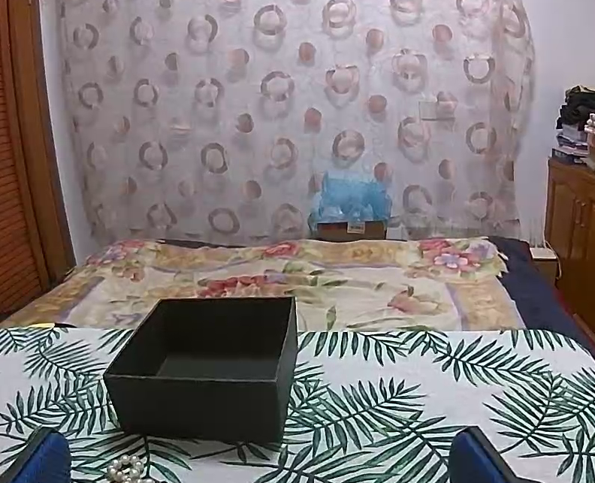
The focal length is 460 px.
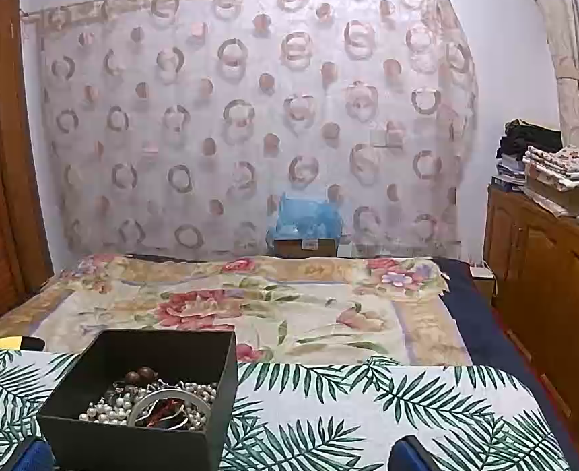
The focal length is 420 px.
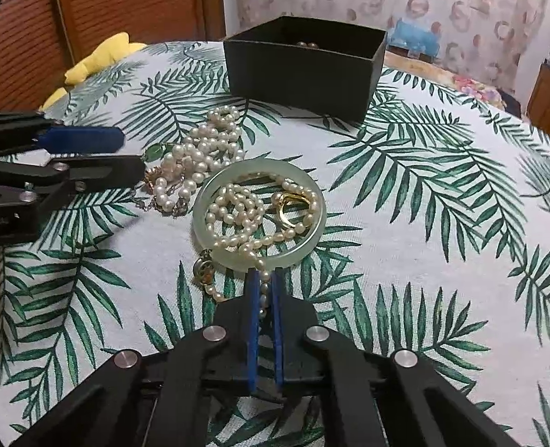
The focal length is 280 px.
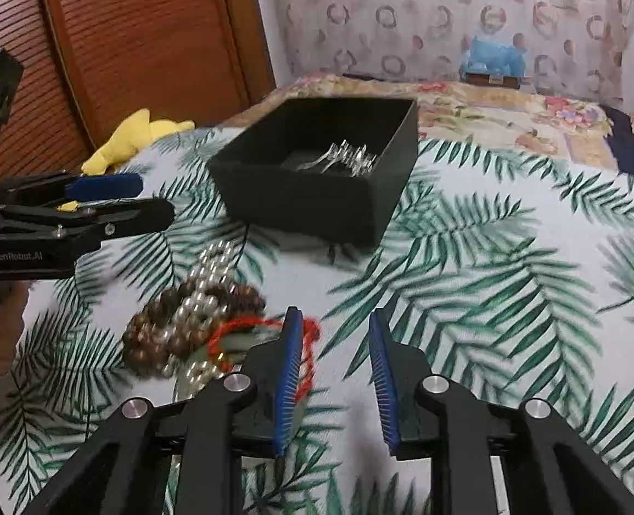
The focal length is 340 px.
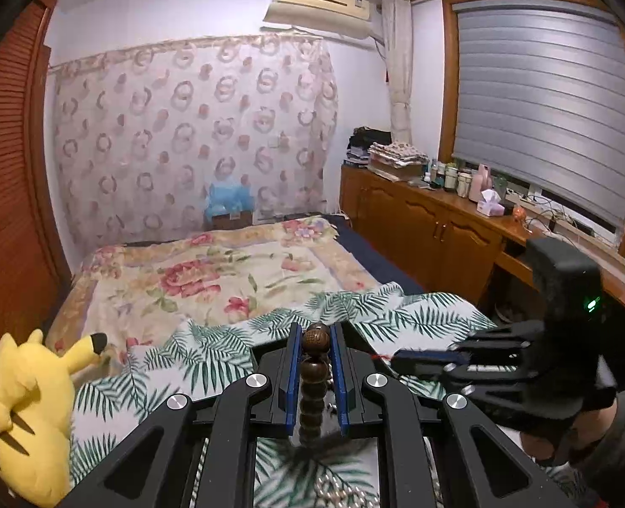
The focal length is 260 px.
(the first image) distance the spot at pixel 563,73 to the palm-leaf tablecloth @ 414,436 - 2.23m.
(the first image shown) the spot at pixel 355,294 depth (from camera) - 1.23m.
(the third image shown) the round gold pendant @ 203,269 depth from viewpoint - 0.13m.
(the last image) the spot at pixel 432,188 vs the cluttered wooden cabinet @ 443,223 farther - The spot at pixel 432,188.
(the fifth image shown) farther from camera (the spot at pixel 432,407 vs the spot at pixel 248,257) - The spot at pixel 248,257.
